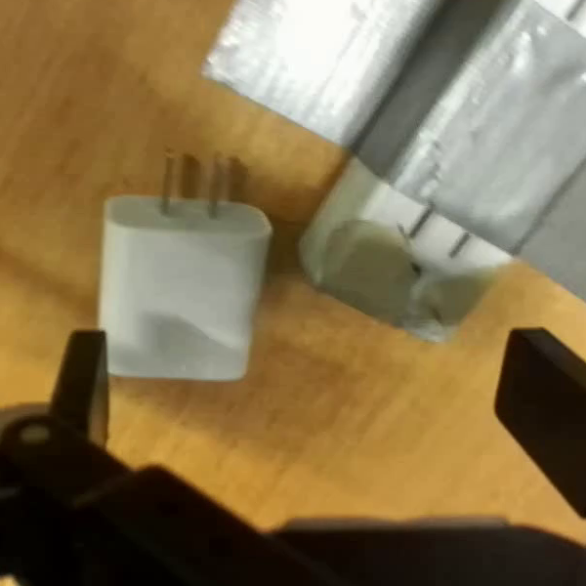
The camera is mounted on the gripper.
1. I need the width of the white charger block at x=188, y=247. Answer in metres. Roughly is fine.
~0.04 m
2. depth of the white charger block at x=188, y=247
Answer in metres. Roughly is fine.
~0.17 m
